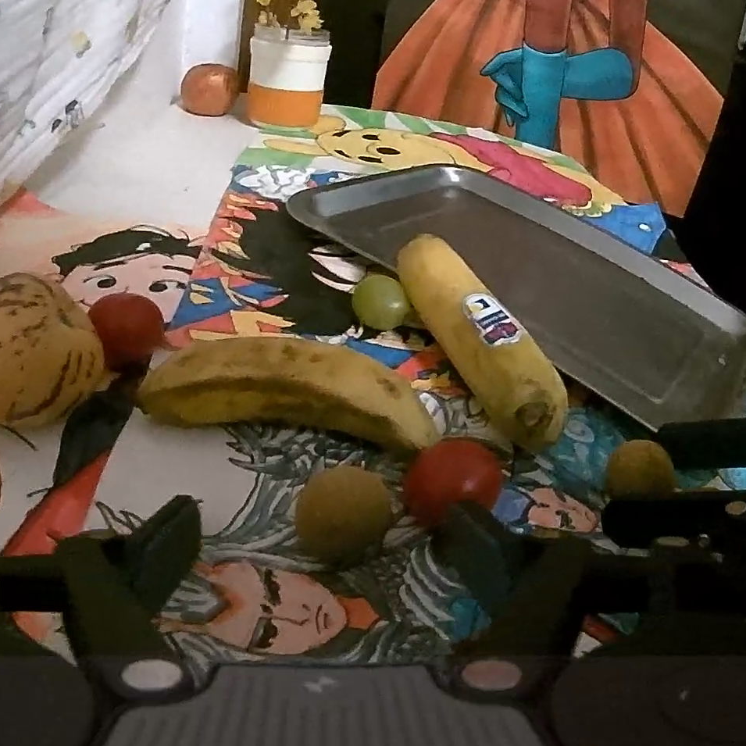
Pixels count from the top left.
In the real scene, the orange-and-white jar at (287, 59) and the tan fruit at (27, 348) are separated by 46.1cm, point to point.
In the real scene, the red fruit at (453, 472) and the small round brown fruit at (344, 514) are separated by 3.7cm, point to point.
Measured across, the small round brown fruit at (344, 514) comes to 2.8cm.
